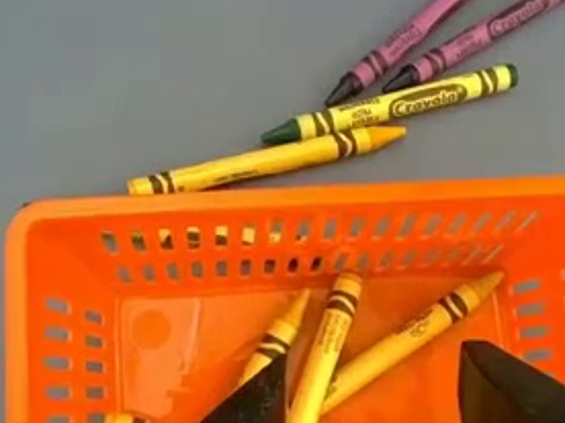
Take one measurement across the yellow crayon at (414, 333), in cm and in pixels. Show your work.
Actual size ≈ 6.8 cm
Endpoints: (329, 393), (502, 273)
Size in pixels = √((502 - 329)² + (393 - 273)²) = 211 px
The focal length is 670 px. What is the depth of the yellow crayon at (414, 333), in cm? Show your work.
Depth = focal length × actual size / size in pixels = 670 × 6.8 / 211 = 21.6 cm
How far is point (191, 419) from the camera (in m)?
0.197
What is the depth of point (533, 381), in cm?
8.8
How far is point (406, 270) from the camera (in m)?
0.209
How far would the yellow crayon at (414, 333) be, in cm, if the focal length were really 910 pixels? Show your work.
Depth = focal length × actual size / size in pixels = 910 × 6.8 / 211 = 29.3 cm
